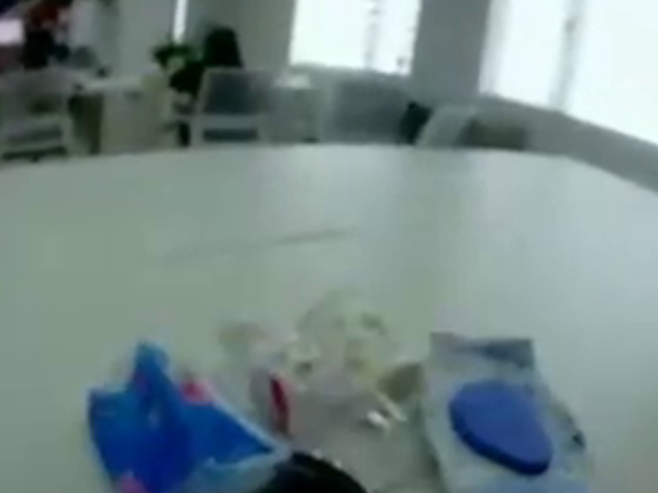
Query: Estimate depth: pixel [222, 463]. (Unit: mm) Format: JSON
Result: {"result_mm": 235}
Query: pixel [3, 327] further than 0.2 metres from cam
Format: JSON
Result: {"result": true}
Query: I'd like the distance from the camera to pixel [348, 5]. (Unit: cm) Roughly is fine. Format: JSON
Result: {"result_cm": 400}
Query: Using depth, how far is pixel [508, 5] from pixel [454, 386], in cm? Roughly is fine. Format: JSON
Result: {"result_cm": 309}
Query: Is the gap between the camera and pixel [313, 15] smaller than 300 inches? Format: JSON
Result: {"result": true}
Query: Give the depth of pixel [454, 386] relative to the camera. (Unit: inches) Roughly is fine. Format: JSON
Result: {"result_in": 15}
